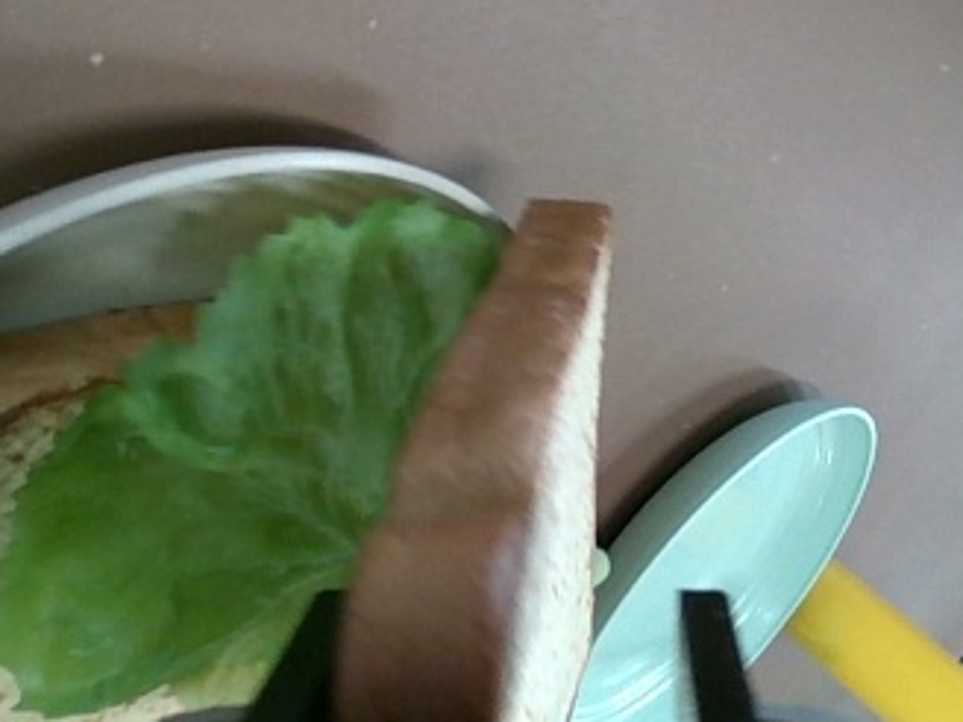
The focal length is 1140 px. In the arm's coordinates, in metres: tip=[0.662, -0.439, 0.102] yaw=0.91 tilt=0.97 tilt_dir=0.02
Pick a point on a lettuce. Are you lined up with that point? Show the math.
Lettuce: at (209, 494)
Spot straight below the gripper: (210, 317)
Gap right in the image ≈ -0.021 m
Gap up in the image ≈ 0.005 m, ignoring height (the point only appears below the landing spot because of the viewpoint)
Image right, in the arm's axes = (cos(yaw), sin(yaw)) = (cos(0.91), sin(0.91)) = (0.614, 0.790)
Image up, in the arm's axes = (-sin(yaw), cos(yaw)) = (-0.790, 0.614)
Move = gap right × image right + gap up × image up = -0.021 × (0.614, 0.790) + 0.005 × (-0.790, 0.614) = (-0.017, -0.014) m
New position = tip + move = (0.662, -0.439) + (-0.017, -0.014) = (0.645, -0.453) m
Distance to move = √((-0.017)² + (-0.014)²) = 0.022 m
Lined up (within 0.02 m)? 0.022 ≥ 0.02, so no
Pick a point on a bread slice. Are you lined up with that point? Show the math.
Bread slice: at (462, 647)
Spot straight below the gripper: (210, 317)
Gap right in the image ≈ -0.016 m, ignoring height (the point only appears right of the landing spot because of the viewpoint)
Gap up in the image ≈ 0.043 m, ignoring height (the point only appears below the landing spot because of the viewpoint)
Image right, in the arm's axes = (cos(yaw), sin(yaw)) = (cos(0.91), sin(0.91)) = (0.614, 0.790)
Image up, in the arm's axes = (-sin(yaw), cos(yaw)) = (-0.790, 0.614)
Move = gap right × image right + gap up × image up = -0.016 × (0.614, 0.790) + 0.043 × (-0.790, 0.614) = (-0.044, 0.014) m
New position = tip + move = (0.662, -0.439) + (-0.044, 0.014) = (0.618, -0.425) m
Distance to move = √((-0.044)² + 0.014²) = 0.046 m
Lined up (within 0.02 m)? 0.046 ≥ 0.02, so no
